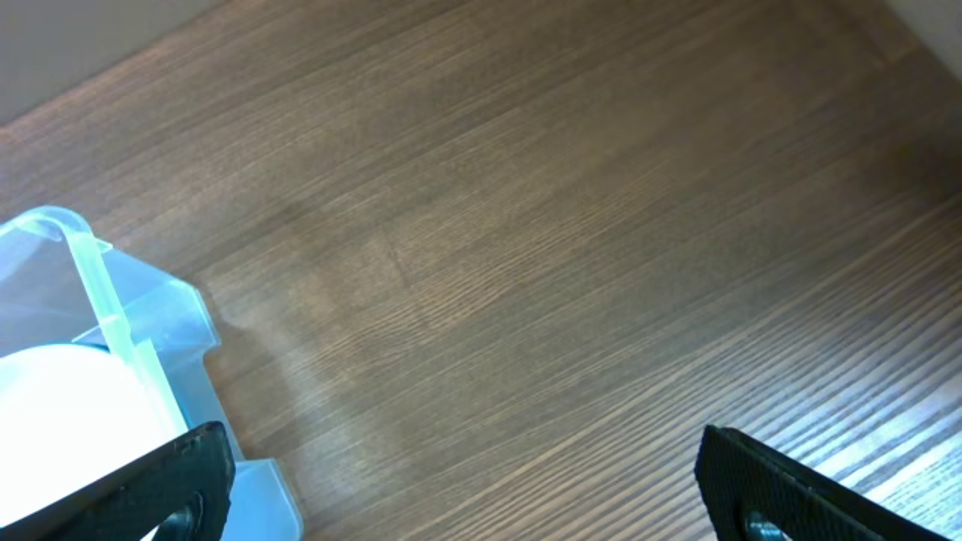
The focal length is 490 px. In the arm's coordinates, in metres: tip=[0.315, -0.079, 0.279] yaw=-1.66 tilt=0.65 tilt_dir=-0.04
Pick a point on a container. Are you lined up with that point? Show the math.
Container: pixel (95, 307)
Spot straight below the gripper: (491, 396)
Gap right in the picture ≈ -0.223 m
Gap up in the picture ≈ 0.050 m
Picture right, in the arm's axes = (cos(yaw), sin(yaw)) = (cos(-1.66), sin(-1.66)) = (-0.089, -0.996)
Picture up, in the arm's axes = (-sin(yaw), cos(yaw)) = (0.996, -0.089)
Move = gap right × picture right + gap up × picture up = -0.223 × (-0.089, -0.996) + 0.050 × (0.996, -0.089) = (0.070, 0.218) m
Target = tip + move = (0.315, -0.079) + (0.070, 0.218) = (0.385, 0.139) m
Length of the move = √(0.070² + 0.218²) = 0.229 m
Lined up (within 0.02 m)? 0.229 ≥ 0.02, so no
